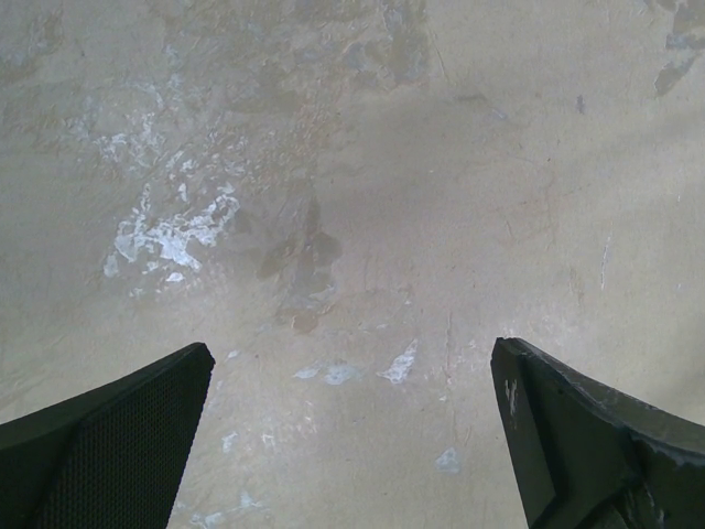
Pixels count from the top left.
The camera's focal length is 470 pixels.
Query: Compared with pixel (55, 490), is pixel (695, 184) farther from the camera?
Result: yes
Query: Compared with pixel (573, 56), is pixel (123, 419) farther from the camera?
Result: no
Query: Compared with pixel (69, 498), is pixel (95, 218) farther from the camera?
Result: yes
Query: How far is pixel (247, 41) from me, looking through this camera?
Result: 0.256 metres
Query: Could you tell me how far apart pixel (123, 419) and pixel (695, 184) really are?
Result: 0.343 metres
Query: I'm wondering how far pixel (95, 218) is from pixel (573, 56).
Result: 0.287 metres
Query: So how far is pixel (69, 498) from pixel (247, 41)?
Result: 0.237 metres
